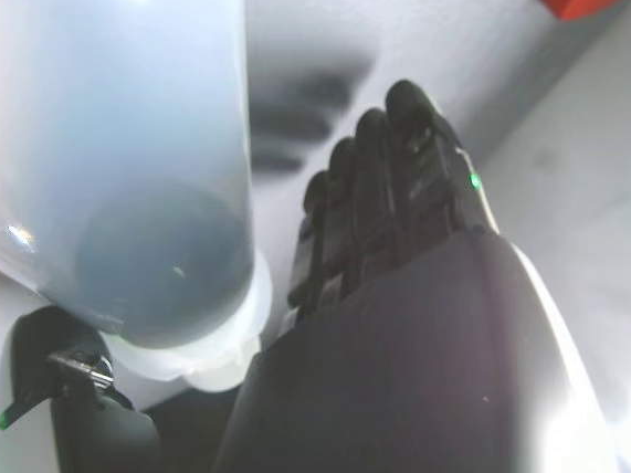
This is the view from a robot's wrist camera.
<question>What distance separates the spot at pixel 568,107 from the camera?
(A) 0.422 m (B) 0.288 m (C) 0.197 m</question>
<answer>(B) 0.288 m</answer>
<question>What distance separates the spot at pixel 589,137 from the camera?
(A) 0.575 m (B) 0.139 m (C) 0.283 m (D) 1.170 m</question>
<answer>(C) 0.283 m</answer>
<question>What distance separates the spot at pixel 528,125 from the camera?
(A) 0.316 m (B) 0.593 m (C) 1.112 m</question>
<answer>(A) 0.316 m</answer>
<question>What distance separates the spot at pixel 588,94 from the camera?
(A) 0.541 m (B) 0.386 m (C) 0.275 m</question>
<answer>(C) 0.275 m</answer>
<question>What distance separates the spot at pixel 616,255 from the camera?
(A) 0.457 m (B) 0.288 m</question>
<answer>(B) 0.288 m</answer>
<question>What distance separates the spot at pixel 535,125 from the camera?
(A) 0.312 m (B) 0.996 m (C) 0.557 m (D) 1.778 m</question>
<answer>(A) 0.312 m</answer>
